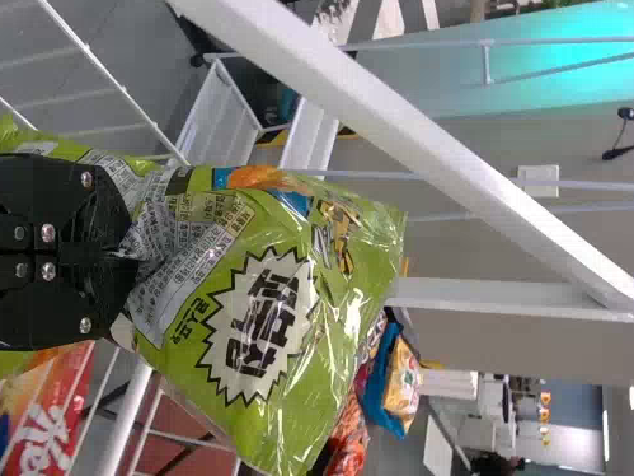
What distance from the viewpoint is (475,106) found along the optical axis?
180.7 centimetres

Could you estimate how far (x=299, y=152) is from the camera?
1.64 meters

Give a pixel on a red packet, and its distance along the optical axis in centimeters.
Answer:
(50, 443), 30.3 centimeters

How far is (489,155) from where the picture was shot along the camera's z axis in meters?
1.68

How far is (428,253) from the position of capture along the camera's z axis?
1545mm

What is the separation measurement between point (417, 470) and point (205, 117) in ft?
14.57

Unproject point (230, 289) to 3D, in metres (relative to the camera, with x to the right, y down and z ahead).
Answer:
(-0.030, 0.018, 0.171)

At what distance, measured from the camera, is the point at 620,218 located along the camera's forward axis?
1345 millimetres

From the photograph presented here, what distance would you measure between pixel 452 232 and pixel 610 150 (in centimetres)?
49.6

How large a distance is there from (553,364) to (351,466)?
3.374ft

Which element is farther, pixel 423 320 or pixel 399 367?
pixel 423 320

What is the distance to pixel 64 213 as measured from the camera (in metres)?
0.14

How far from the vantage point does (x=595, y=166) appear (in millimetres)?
1489

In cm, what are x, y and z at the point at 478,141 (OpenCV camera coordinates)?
(54.8, -32.7, 172.5)

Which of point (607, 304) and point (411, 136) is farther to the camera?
point (607, 304)

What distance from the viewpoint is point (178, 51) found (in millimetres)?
1819

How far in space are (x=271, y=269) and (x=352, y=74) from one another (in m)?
0.07
